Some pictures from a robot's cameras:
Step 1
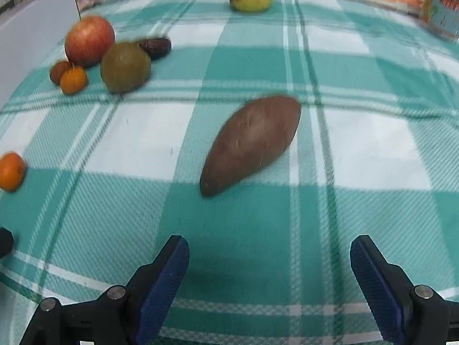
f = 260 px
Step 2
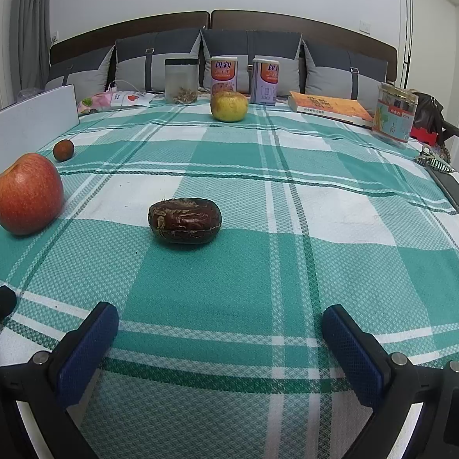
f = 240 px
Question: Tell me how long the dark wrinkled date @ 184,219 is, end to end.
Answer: ~0.043 m.

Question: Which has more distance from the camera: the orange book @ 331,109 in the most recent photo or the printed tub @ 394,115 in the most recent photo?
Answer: The orange book.

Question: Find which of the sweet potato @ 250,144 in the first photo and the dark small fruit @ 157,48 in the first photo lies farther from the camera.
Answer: The dark small fruit.

